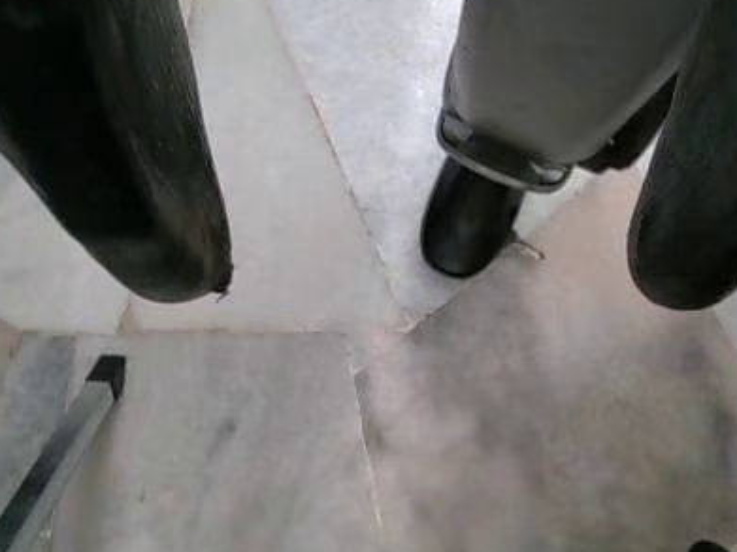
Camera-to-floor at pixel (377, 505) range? 61.2 centimetres
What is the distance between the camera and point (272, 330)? 63.2 centimetres
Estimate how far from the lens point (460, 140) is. 30.5 centimetres
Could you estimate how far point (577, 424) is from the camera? 60.5 centimetres
